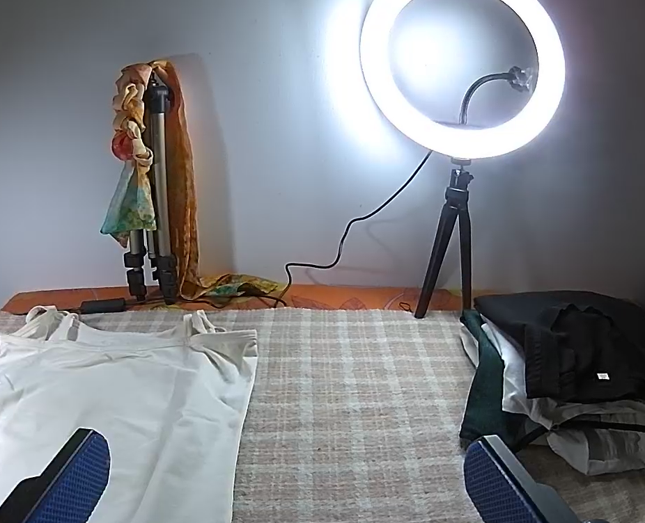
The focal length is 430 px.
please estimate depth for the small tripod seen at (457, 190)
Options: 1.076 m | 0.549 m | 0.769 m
0.549 m
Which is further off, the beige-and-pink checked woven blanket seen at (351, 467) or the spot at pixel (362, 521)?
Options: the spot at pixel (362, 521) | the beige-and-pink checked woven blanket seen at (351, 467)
the beige-and-pink checked woven blanket seen at (351, 467)
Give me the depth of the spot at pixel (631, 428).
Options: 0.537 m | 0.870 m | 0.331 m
0.331 m
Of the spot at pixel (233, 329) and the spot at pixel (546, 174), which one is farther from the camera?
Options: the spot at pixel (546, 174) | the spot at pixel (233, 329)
the spot at pixel (546, 174)
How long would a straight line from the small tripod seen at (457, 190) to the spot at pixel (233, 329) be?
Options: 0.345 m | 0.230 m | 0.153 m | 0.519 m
0.345 m
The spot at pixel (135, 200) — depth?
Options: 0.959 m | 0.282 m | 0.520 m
0.520 m
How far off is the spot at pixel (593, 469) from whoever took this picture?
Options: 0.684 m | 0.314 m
0.314 m
